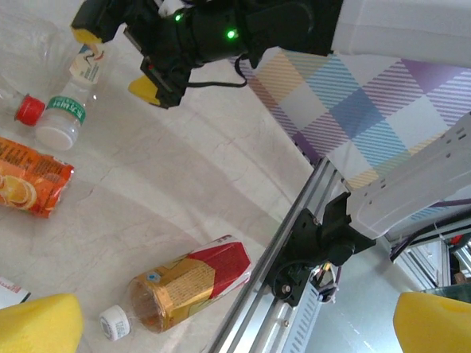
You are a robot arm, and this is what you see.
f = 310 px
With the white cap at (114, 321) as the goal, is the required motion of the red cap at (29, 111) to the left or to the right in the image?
right
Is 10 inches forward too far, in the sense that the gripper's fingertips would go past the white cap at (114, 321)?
yes
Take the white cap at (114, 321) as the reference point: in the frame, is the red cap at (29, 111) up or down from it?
up
